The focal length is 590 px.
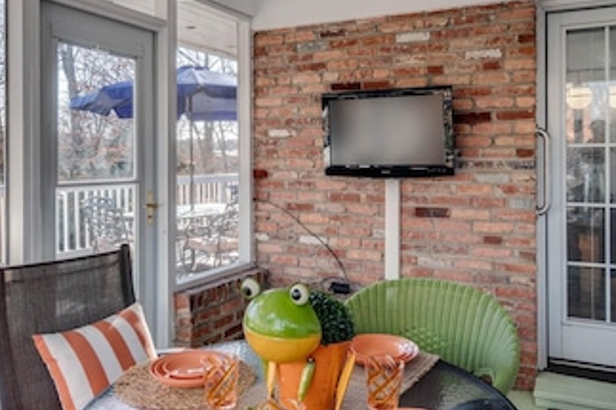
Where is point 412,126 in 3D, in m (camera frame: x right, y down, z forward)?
(0.62, -0.47, 3.47)

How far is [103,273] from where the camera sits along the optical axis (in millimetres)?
2178

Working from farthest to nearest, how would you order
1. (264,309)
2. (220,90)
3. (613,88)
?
(220,90)
(613,88)
(264,309)

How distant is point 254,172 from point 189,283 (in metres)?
0.94

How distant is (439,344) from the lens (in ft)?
7.45

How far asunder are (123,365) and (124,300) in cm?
33

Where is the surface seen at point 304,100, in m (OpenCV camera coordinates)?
(-0.03, -0.70, 3.88)

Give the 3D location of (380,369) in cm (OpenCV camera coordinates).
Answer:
(18, 41, 152)

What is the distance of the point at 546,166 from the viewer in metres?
3.41

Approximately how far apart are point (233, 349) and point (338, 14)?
8.16ft

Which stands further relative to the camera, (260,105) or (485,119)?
(260,105)

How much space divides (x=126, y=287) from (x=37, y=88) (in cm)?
101

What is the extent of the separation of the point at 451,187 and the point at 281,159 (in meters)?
1.16

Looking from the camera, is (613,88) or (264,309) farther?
(613,88)

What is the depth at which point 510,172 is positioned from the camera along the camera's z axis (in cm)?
334

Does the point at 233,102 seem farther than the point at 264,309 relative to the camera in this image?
Yes

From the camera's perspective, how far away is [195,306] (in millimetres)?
3467

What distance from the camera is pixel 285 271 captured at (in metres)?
4.02

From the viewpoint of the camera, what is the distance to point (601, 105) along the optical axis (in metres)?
3.31

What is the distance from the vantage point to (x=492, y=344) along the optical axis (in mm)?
2157

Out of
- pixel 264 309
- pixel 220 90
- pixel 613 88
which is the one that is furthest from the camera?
pixel 220 90

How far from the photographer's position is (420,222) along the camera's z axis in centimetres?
359

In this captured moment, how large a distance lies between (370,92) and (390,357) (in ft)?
7.17
